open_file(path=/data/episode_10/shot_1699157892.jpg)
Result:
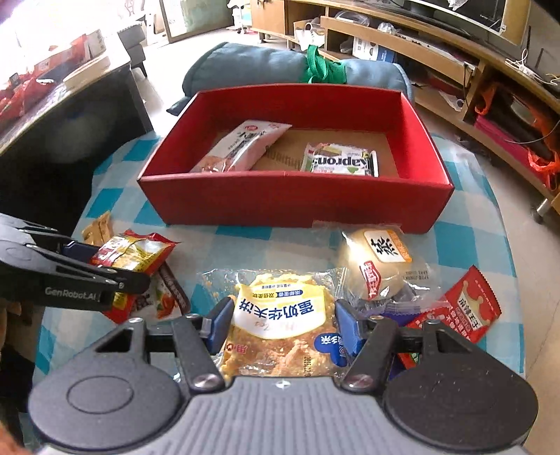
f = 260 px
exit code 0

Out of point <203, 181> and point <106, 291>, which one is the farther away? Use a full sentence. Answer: For point <203, 181> versus point <106, 291>, the deeper object is point <203, 181>.
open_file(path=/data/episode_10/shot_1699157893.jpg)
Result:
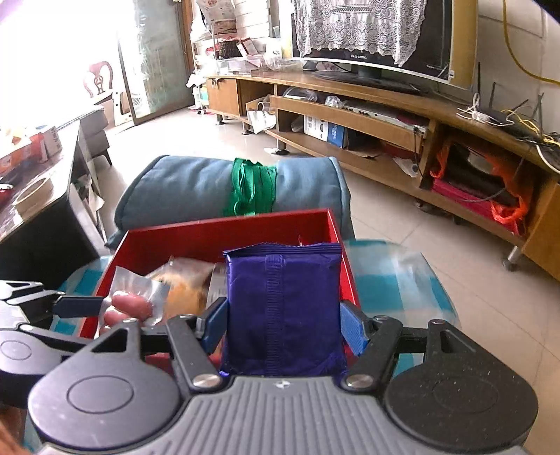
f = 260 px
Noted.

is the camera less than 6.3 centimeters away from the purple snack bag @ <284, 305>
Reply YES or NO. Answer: NO
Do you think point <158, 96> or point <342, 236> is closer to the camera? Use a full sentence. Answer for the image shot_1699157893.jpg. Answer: Of point <158, 96> and point <342, 236>, the camera is closer to point <342, 236>.
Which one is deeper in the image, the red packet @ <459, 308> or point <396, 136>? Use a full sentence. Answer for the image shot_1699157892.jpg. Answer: Of point <396, 136> and the red packet @ <459, 308>, the camera is farther from point <396, 136>.
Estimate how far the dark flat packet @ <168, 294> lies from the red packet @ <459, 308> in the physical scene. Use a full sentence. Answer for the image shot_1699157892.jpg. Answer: The distance separating the red packet @ <459, 308> and the dark flat packet @ <168, 294> is roughly 25.2 centimeters.
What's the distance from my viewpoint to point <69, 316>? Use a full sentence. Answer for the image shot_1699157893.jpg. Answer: Along the camera's viewing axis, point <69, 316> is 15.3 centimeters out.
